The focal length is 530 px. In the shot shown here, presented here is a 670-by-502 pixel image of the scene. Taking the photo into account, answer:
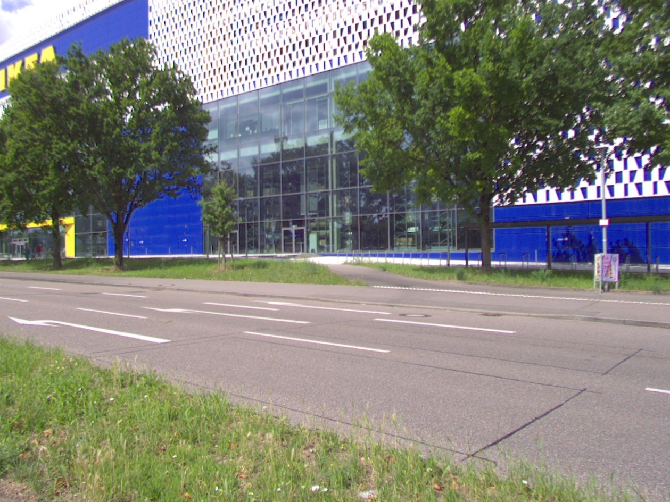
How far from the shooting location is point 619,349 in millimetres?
8447

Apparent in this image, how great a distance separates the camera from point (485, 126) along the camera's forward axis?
2052 centimetres

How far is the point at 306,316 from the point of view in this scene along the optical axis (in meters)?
12.4

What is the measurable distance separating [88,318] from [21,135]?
24.0 m

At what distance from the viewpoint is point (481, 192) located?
25486 mm

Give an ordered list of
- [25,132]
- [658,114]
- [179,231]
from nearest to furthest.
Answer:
[658,114]
[25,132]
[179,231]

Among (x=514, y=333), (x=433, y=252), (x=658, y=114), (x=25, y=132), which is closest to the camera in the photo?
(x=514, y=333)

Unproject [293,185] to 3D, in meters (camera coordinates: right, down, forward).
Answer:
(-4.80, -7.23, 60.13)

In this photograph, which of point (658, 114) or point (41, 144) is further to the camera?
point (41, 144)

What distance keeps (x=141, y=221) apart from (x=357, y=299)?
47272mm

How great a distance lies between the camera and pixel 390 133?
26.2 metres

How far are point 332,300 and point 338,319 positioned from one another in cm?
513

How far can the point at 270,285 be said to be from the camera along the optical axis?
72.8ft

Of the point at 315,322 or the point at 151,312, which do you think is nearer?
the point at 315,322

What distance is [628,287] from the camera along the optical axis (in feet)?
59.3

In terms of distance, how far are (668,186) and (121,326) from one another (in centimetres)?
3236

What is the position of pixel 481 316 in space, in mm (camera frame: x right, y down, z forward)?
(3553, 1561, 13361)

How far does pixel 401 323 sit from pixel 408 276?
522 inches

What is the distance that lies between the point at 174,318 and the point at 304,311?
3.59 metres

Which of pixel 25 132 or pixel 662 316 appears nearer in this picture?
pixel 662 316

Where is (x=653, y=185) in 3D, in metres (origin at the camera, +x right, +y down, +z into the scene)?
(18.30, -3.71, 32.40)

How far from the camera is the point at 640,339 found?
9.63 m

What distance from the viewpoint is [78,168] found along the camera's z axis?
32526 millimetres
